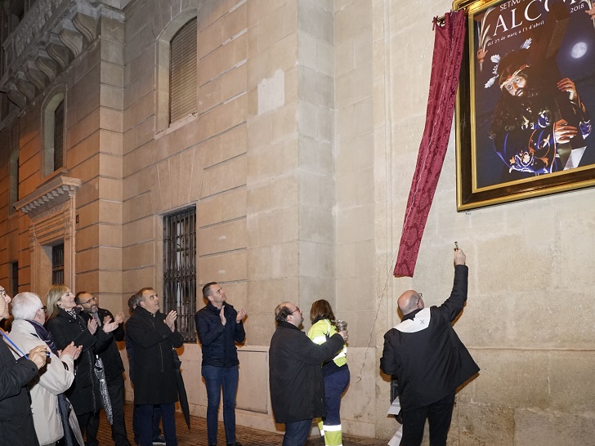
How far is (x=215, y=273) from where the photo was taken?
1117 cm

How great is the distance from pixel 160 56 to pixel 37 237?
276 inches

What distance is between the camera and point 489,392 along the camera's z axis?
288 inches

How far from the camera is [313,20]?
9906 mm

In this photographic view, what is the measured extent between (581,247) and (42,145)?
592 inches

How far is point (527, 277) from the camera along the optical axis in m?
7.07

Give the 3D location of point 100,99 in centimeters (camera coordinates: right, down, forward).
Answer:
(-426, -267, 1437)

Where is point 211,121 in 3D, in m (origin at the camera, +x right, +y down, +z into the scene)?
(-1.50, -1.77, 11.59)

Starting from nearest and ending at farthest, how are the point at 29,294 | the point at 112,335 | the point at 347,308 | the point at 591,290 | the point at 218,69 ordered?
the point at 29,294
the point at 591,290
the point at 112,335
the point at 347,308
the point at 218,69

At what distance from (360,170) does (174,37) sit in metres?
5.88

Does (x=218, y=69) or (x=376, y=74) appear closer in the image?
(x=376, y=74)

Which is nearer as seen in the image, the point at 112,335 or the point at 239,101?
the point at 112,335

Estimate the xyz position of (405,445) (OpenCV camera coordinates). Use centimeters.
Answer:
(98, 201, 607)

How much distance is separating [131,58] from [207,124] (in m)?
3.86

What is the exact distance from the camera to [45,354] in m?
4.52

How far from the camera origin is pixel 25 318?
5243 mm

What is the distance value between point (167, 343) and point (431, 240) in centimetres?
335

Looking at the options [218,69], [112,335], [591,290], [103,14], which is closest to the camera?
[591,290]

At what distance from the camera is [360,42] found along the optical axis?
9772 millimetres

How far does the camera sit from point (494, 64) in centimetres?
748

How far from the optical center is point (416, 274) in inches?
323

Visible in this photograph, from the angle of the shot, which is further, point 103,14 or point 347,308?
point 103,14

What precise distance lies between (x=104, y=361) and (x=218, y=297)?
5.09 ft
